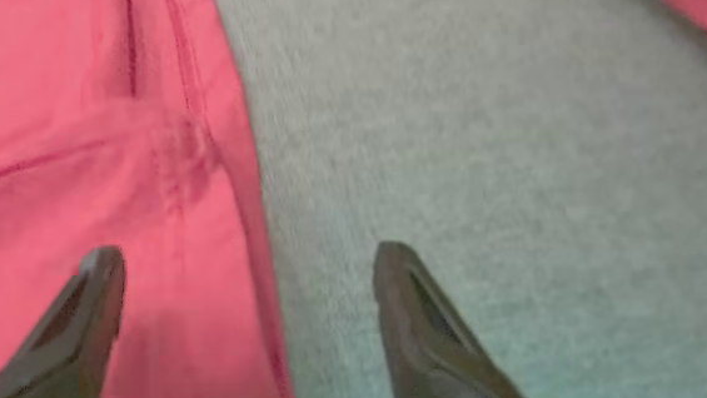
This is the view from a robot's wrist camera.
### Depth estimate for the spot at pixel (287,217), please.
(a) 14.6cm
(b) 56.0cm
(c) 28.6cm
a

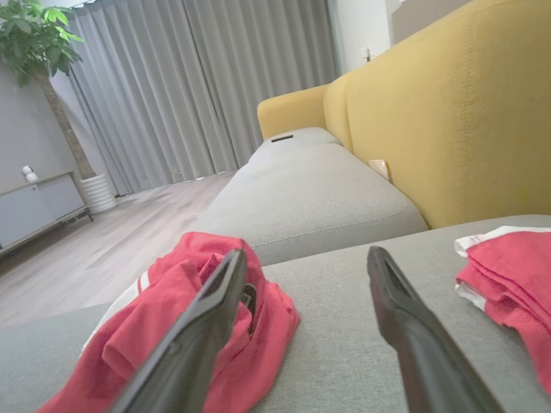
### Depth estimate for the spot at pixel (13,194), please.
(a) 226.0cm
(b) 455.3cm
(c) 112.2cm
a

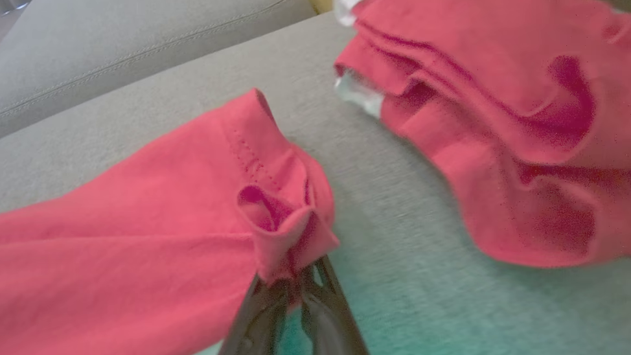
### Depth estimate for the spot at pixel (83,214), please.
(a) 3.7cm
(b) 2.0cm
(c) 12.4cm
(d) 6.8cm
c

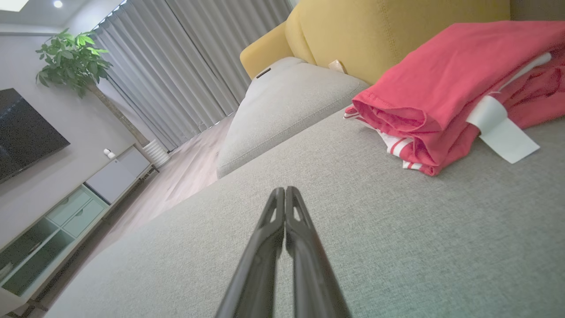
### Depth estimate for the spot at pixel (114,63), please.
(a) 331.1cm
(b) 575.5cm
a

